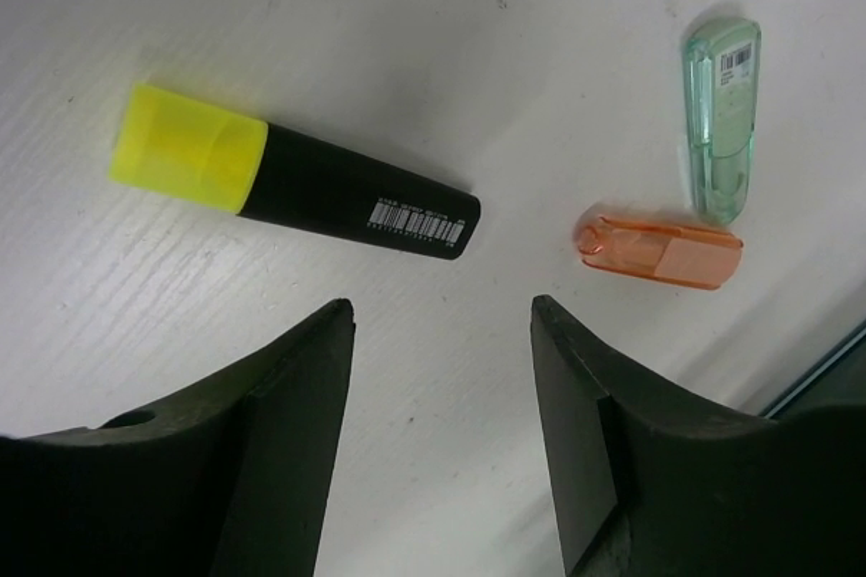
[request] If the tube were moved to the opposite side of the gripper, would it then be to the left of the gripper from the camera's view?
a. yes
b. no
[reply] a.
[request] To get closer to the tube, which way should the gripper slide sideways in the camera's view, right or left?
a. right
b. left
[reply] a.
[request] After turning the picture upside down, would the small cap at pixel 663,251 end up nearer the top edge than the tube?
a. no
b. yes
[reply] b.
